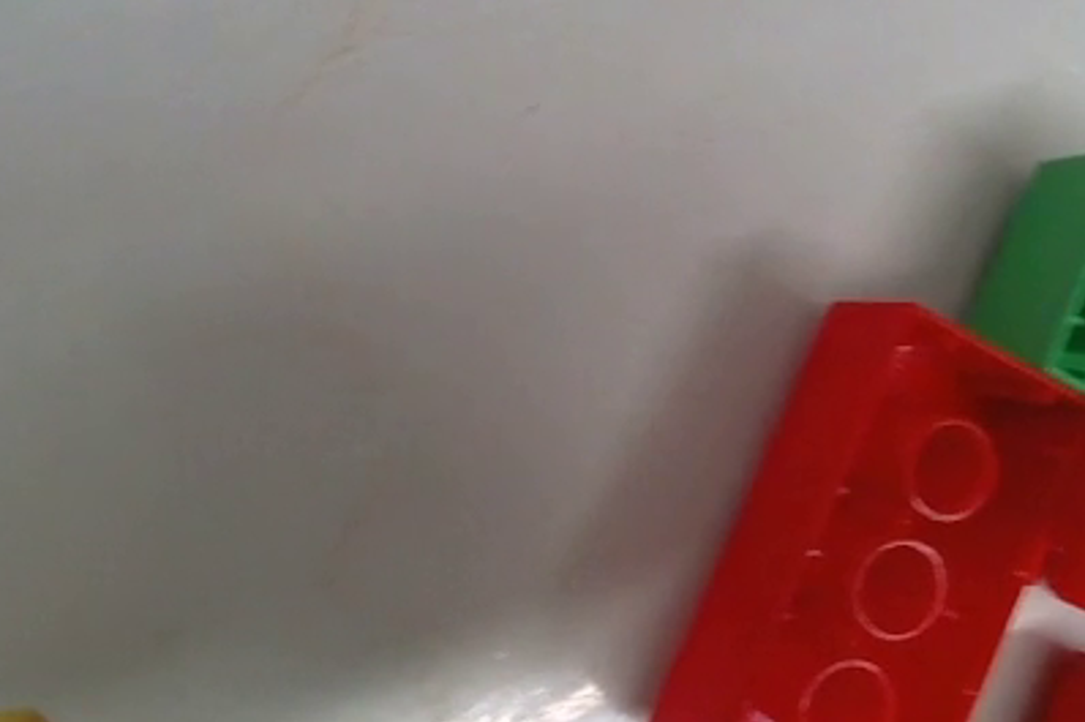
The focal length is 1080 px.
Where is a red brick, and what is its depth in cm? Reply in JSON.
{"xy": [870, 587], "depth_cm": 12.9}
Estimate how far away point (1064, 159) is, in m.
0.149
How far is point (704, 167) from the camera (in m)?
0.142
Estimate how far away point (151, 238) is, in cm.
12.3
